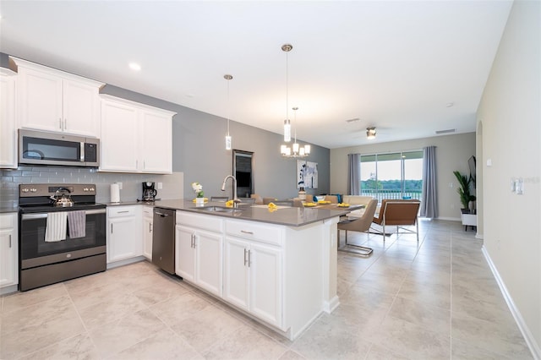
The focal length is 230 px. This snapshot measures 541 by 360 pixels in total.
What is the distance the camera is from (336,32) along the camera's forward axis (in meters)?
2.28

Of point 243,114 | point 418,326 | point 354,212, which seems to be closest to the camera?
point 418,326

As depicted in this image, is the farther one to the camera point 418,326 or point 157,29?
point 157,29

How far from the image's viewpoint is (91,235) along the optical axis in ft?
9.25

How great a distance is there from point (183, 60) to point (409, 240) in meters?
5.08

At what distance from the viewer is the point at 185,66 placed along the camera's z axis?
296 centimetres

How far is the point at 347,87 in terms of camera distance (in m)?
3.58

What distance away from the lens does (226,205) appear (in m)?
2.85

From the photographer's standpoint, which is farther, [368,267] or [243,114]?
[243,114]

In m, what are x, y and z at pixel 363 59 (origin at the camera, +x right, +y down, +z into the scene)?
(1.15, -1.48, 2.78)

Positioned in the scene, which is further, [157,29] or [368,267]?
[368,267]

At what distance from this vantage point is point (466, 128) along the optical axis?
20.8 ft

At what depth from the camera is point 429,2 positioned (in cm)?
191

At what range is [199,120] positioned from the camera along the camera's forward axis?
4.68 m

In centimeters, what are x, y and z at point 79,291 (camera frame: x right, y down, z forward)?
(-204, 119, 241)

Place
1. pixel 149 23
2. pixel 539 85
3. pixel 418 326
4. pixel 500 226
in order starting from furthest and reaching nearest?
1. pixel 500 226
2. pixel 149 23
3. pixel 418 326
4. pixel 539 85

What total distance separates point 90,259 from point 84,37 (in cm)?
254

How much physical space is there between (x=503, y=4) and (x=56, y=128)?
4.76 meters

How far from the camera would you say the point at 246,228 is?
1.86 m

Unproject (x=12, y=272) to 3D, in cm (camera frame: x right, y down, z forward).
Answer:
(-269, 96, 235)

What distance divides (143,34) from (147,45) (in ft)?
0.61

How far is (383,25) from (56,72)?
370 cm

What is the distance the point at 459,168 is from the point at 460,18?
6.50 m
